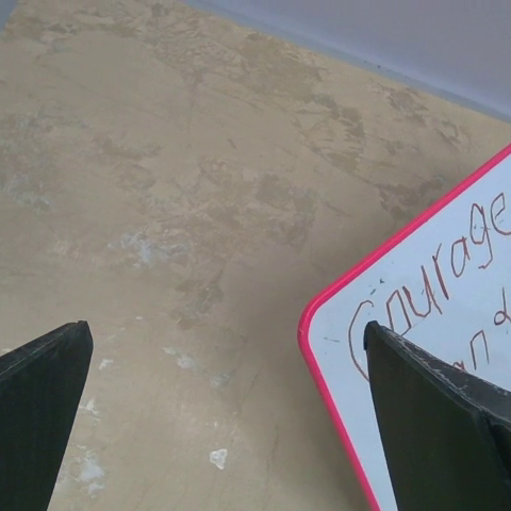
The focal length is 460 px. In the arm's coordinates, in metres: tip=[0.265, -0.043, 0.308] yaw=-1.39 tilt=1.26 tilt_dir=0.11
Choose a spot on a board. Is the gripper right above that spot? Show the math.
Board: at (492, 282)
Going straight down, the gripper lands at: (159, 412)
Error right in the image ≈ 0.262 m
Error up in the image ≈ 0.100 m
Image right, in the arm's axes = (cos(yaw), sin(yaw)) = (cos(-1.39), sin(-1.39)) = (0.180, -0.984)
Image up, in the arm's axes = (-sin(yaw), cos(yaw)) = (0.984, 0.180)
Move = error right * image right + error up * image up = 0.262 * (0.180, -0.984) + 0.100 * (0.984, 0.180) = (0.146, -0.240) m
New position = tip + move = (0.265, -0.043) + (0.146, -0.240) = (0.411, -0.283) m
Distance to move = sqrt(0.146^2 + (-0.240)^2) = 0.281 m
Lined up (within 0.02 m)? 0.281 >= 0.02, so no
